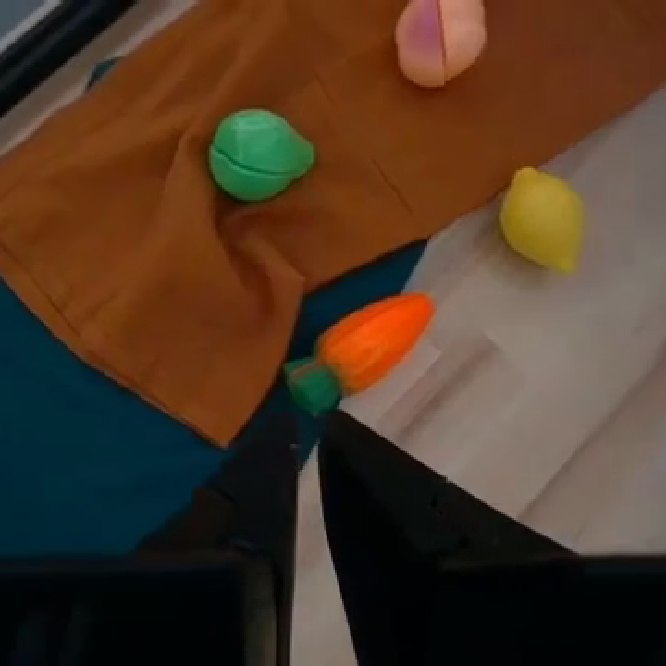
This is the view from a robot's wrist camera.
In which direction, leftward or rightward from the camera, would a sideways sweep of the lemon at (542,215) bring it into contact with the green fruit at (259,154)?
Options: leftward | rightward
Answer: leftward
In 'from the camera, the lemon at (542,215) is on the ___ of the green fruit at (259,154)', which option is correct, right or left?
Options: right | left
Answer: right
